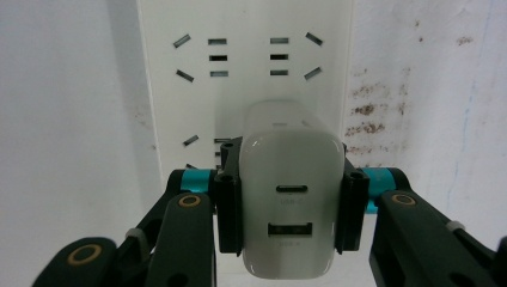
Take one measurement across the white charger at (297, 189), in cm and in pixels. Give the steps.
Actual span: about 3.0 cm
Endpoints: (242, 189), (340, 189)
Span in the image = 340 - 242 = 98 px
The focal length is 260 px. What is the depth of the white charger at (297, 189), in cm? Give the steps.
Distance from the camera = focal length * actual span / span in the image = 260 * 3.0 / 98 = 8.0 cm
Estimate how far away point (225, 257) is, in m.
0.12
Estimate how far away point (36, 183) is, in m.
0.15
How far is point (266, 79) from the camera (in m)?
0.11
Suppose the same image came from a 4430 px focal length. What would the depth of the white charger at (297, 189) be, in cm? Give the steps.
Distance from the camera = focal length * actual span / span in the image = 4430 * 3.0 / 98 = 135.6 cm
